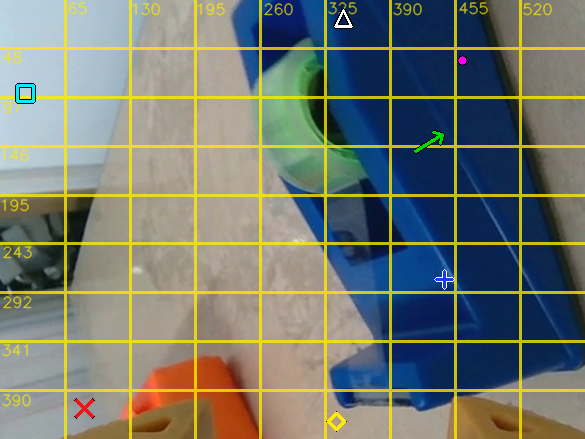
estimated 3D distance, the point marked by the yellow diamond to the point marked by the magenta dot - 0.21 m
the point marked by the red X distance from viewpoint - 0.92 m
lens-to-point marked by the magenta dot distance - 0.16 m
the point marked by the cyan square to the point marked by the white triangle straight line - 0.56 m
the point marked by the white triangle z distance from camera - 0.15 m
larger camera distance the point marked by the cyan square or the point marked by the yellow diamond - the point marked by the cyan square
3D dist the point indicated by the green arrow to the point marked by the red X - 0.92 m
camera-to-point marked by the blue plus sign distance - 0.15 m
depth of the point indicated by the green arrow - 0.15 m
